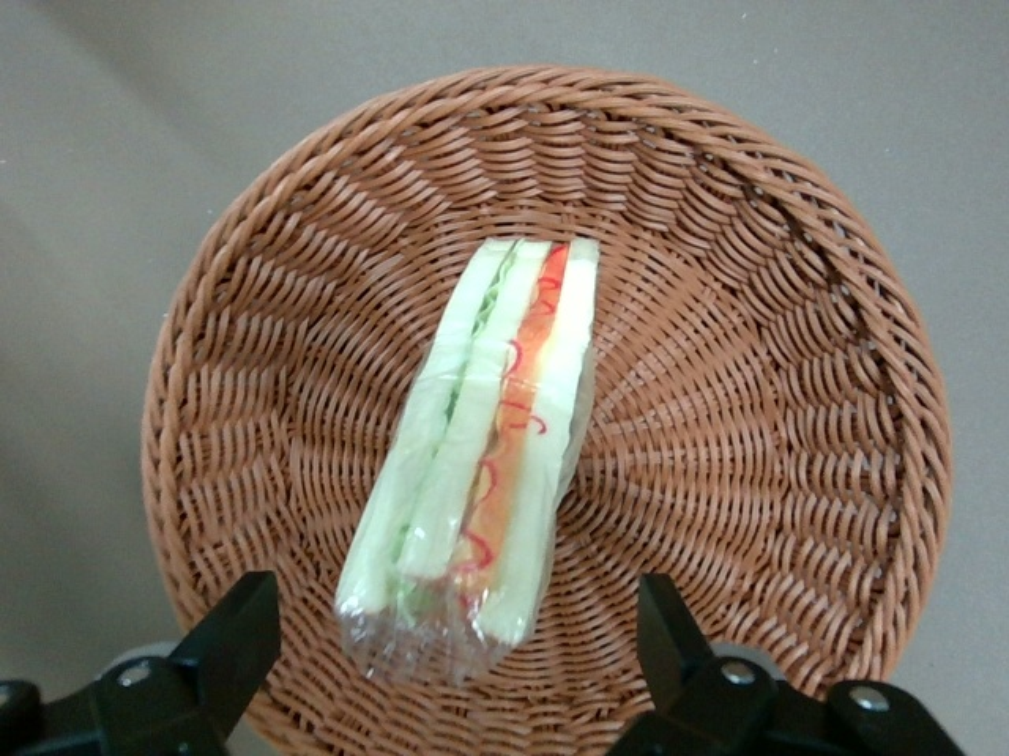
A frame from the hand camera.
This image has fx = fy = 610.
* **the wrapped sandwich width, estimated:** 52 millimetres
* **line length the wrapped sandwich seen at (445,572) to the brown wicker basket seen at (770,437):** 160 millimetres
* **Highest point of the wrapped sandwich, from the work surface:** 131 millimetres
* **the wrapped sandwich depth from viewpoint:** 153 millimetres
